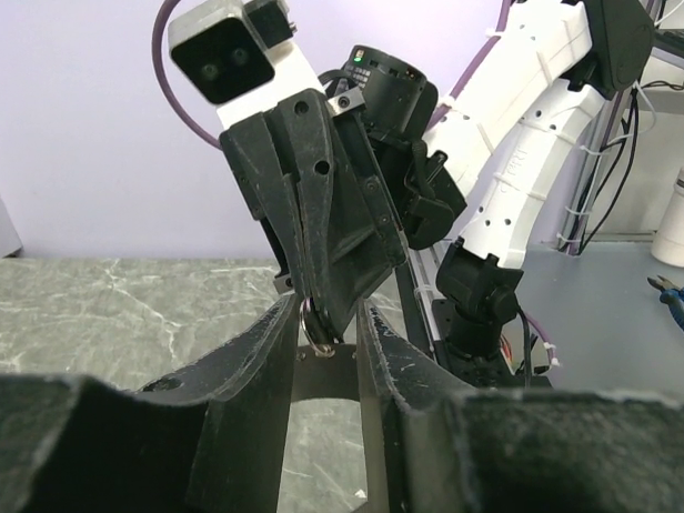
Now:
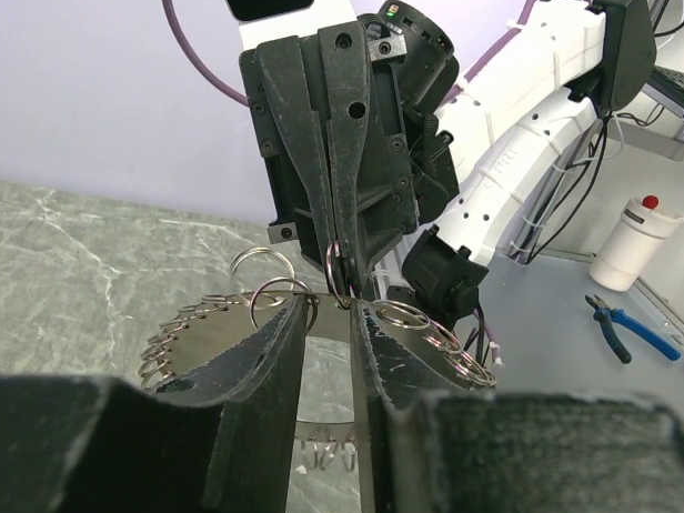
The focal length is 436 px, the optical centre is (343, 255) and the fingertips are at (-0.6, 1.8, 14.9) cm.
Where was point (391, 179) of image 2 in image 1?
[372, 219]
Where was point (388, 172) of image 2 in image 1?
[367, 213]
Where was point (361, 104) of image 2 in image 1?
[324, 162]
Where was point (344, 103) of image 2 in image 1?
[310, 164]
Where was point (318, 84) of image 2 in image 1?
[288, 149]
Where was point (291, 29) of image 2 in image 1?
[260, 103]
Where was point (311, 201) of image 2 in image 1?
[289, 261]
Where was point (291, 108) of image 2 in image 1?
[265, 176]
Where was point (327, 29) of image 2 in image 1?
[285, 100]
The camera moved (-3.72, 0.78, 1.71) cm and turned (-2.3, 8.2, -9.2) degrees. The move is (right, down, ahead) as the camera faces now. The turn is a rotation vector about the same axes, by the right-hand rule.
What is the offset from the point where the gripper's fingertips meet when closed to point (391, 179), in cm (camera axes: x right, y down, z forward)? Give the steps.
In image 1: (372, 219)
Lens distortion: small
Corrected for the turn = (372, 219) rotated by (2.3, -8.2, 9.2) degrees = (317, 201)
Disparity in x = 317 - 391 = -74 px
Pixels from centre = 317 - 343 = -26 px
Depth = (focal length * move right - pixels from centre * move ahead) / disparity = (436 * (-3.72) - (-26) * 1.71) / (-74) = (-1621.92 - (-44.46)) / (-74) = -1577.46 / (-74) = 21.3 cm
Right of the camera = (x - centre x) * depth / focal length = (391 - 343) * 21.3 / 436 = 2.3 cm
Down from the camera = (y - centre y) * depth / focal length = (179 - 255) * 21.3 / 436 = -3.7 cm
Offset = (right, down, depth) - fingertips = (2.3, -3.7, 21.3) - (-0.6, 1.8, 14.9) = (2.9, -5.5, 6.4) cm
Between the fingers? no
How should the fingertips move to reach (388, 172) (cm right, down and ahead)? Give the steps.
In image 1: (367, 213)
Lens distortion: small
Corrected for the turn = (367, 213) rotated by (2.3, -8.2, 9.2) degrees = (313, 195)
Disparity in x = 313 - 388 = -75 px
Pixels from centre = 313 - 343 = -30 px
Depth = (focal length * move right - pixels from centre * move ahead) / disparity = (436 * (-3.72) - (-30) * 1.71) / (-75) = (-1621.92 - (-51.3)) / (-75) = -1570.62 / (-75) = 20.9 cm
Right of the camera = (x - centre x) * depth / focal length = (388 - 343) * 20.9 / 436 = 2.2 cm
Down from the camera = (y - centre y) * depth / focal length = (172 - 255) * 20.9 / 436 = -4.0 cm
Offset = (right, down, depth) - fingertips = (2.2, -4.0, 20.9) - (-0.6, 1.8, 14.9) = (2.8, -5.8, 6.0) cm
Between the fingers? no
